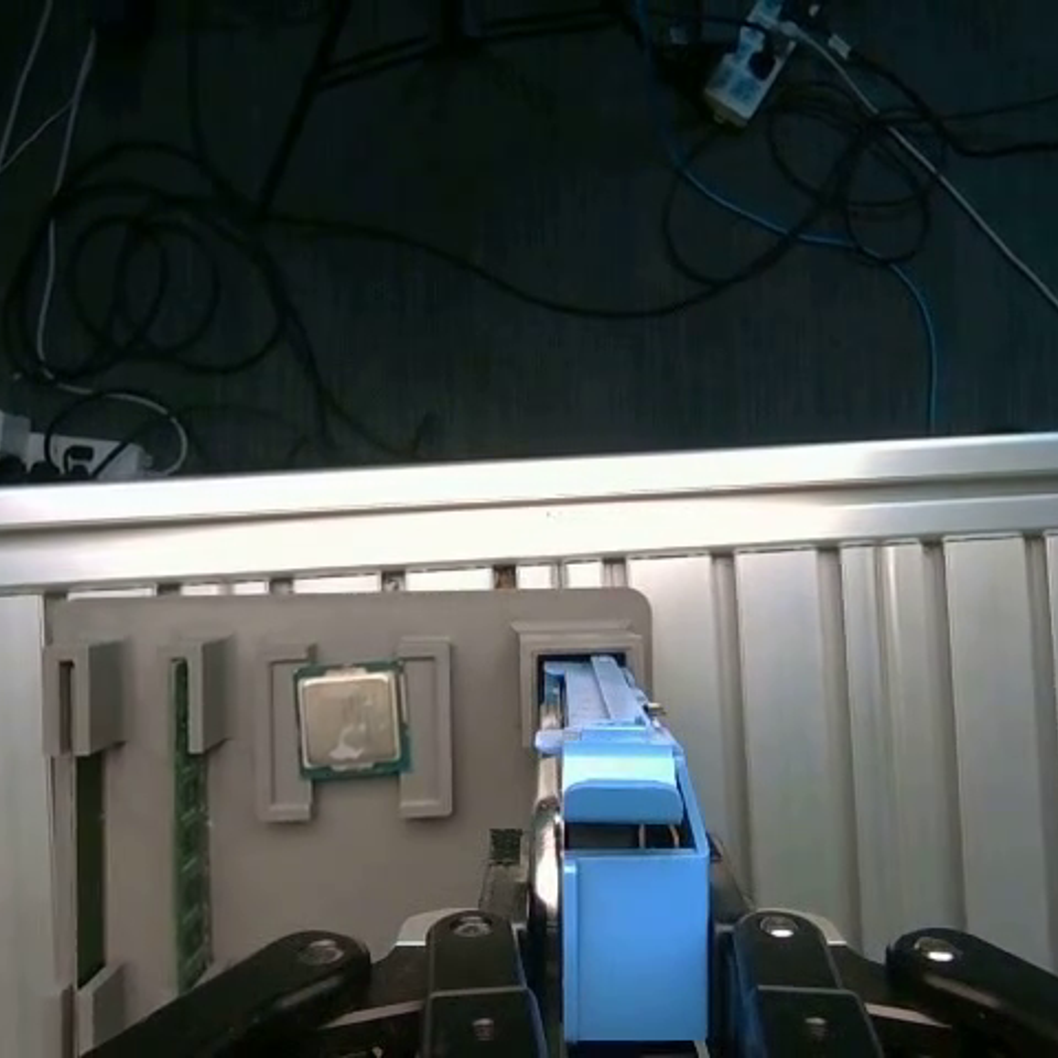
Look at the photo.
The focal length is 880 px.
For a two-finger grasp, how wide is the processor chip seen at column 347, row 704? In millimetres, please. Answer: Close to 35 mm.
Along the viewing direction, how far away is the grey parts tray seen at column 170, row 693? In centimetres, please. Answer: I'd estimate 27.6 cm.
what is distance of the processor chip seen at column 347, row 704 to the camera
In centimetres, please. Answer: About 29.2 cm.
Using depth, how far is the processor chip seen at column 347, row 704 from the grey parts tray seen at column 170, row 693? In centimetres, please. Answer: Roughly 5.5 cm.
